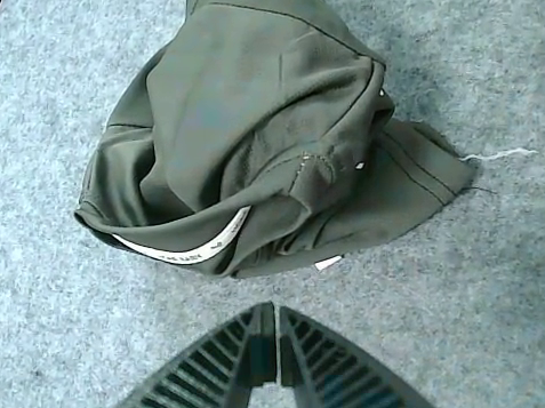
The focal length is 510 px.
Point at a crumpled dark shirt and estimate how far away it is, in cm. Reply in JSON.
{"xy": [250, 103], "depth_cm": 19.5}
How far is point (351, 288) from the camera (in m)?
0.246
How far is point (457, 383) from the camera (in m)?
0.220
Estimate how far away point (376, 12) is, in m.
0.271
